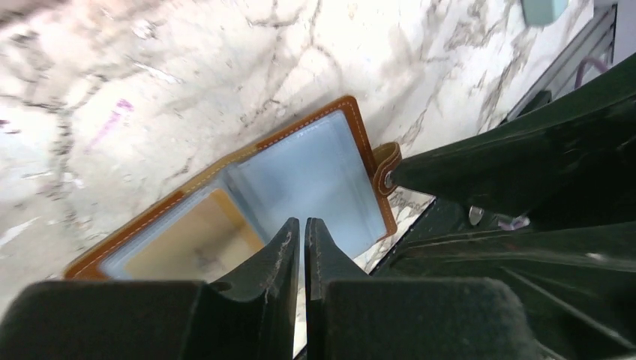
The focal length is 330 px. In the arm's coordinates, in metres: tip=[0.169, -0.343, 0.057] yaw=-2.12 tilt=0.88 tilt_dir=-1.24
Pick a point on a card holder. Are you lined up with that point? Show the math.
Card holder: pixel (310, 172)
Spot straight below the gripper: (272, 209)
Error right in the picture ≈ 0.018 m
Error up in the picture ≈ 0.019 m
Picture right, in the arm's axes = (cos(yaw), sin(yaw)) = (cos(-2.12), sin(-2.12)) = (-0.522, -0.853)
Picture up, in the arm's axes = (-sin(yaw), cos(yaw)) = (0.853, -0.522)
Move = error right × picture right + error up × picture up = 0.018 × (-0.522, -0.853) + 0.019 × (0.853, -0.522) = (0.007, -0.025) m
Target = tip + move = (0.169, -0.343) + (0.007, -0.025) = (0.176, -0.368) m
Distance to move = √(0.007² + (-0.025)²) = 0.026 m
Lined up (within 0.02 m)? 0.026 ≥ 0.02, so no
